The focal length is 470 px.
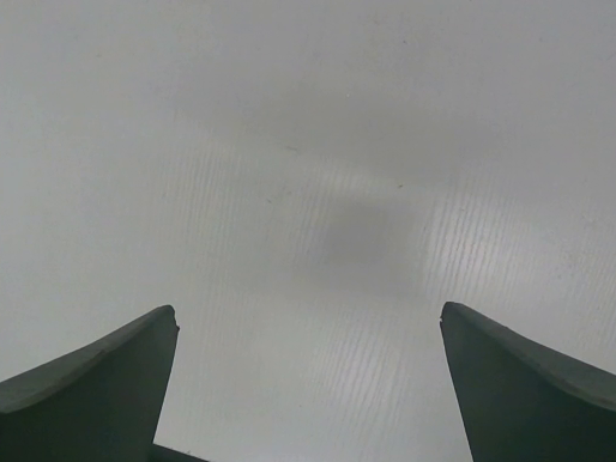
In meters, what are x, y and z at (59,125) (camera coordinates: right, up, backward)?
(-0.199, 0.085, -0.379)

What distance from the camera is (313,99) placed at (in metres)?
0.35

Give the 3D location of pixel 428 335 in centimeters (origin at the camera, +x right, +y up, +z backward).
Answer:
(9.0, -7.9, -34.6)

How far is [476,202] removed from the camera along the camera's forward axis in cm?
33.5

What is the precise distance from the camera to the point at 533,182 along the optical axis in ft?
1.08

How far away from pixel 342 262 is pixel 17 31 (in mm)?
316

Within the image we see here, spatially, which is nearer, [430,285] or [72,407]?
[72,407]

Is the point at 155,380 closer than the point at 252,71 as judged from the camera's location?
Yes

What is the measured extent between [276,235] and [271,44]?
0.14 metres

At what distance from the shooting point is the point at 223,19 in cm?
35.5

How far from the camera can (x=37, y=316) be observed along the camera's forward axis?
1.291 ft

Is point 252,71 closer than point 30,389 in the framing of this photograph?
No

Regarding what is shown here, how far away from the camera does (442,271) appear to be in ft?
1.12

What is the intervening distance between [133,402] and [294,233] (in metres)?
0.25

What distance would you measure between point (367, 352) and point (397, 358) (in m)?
0.02

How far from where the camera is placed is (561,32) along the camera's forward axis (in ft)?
1.05

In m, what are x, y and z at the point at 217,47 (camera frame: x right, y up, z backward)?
(-0.067, 0.137, -0.356)

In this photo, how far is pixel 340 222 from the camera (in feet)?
1.15

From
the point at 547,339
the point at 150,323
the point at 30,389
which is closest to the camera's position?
the point at 30,389

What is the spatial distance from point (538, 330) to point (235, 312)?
0.23m

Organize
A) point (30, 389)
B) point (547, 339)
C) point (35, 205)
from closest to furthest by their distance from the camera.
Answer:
point (30, 389), point (547, 339), point (35, 205)

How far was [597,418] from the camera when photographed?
2.67 inches

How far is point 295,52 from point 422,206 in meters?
0.15
